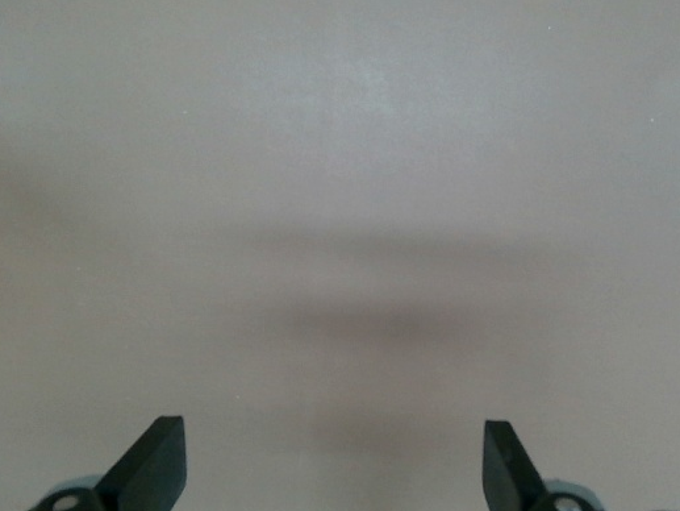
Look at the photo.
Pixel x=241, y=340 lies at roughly 61.0 cm from the camera.
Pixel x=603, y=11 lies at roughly 51.0 cm from the camera.
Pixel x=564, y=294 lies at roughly 57.3 cm from the camera.
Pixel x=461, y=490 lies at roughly 64.9 cm from the camera.
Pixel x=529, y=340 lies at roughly 58.8 cm from the camera.
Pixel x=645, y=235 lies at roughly 55.3 cm from the camera.
